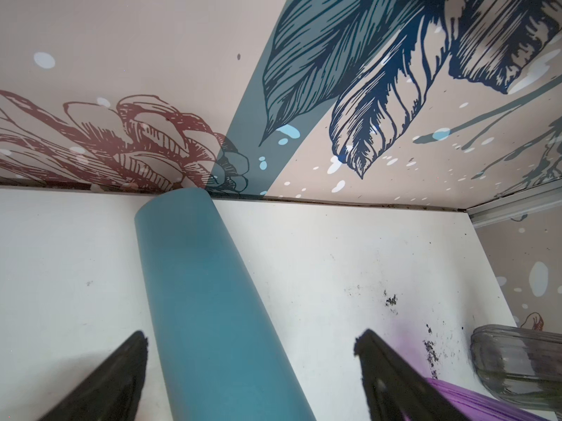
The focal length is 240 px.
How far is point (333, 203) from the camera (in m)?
0.399
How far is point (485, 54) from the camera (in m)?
0.190
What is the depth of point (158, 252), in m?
0.179
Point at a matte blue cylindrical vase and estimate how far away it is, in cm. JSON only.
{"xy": [228, 373], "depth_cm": 14.5}
